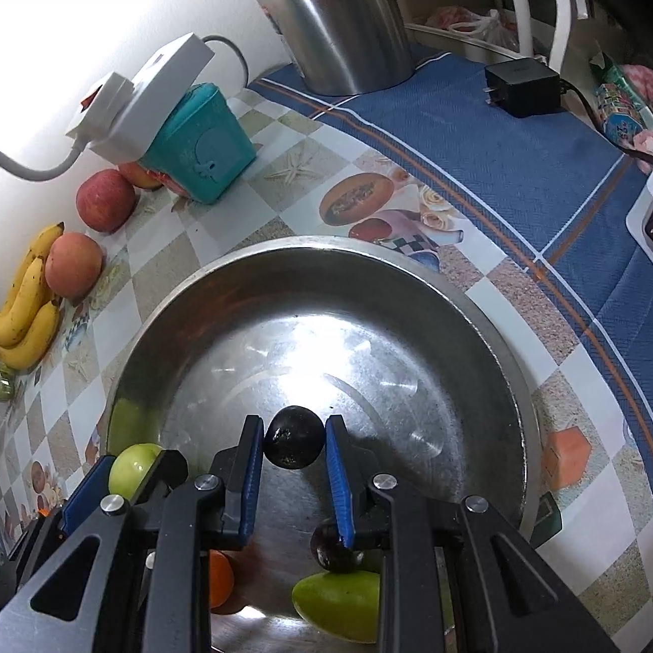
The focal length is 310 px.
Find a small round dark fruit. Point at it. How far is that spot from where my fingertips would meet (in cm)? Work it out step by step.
Where the fingertips would meet: at (292, 430), depth ≈ 12.9 cm
Small round dark fruit: at (293, 437), depth ≈ 11.2 cm
Ahead = object depth - fingertip depth = 11.2 - 12.9 = -1.7 cm
Right of the fingertips ≈ 0.0 cm
Down from the fingertips ≈ -0.2 cm
Total distance = √(ahead² + right² + down²) = √((-1.7)² + 0.0² + (-0.2)²) = 1.7 cm
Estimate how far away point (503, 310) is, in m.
0.129
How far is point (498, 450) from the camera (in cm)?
9.9
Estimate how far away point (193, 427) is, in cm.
18.3
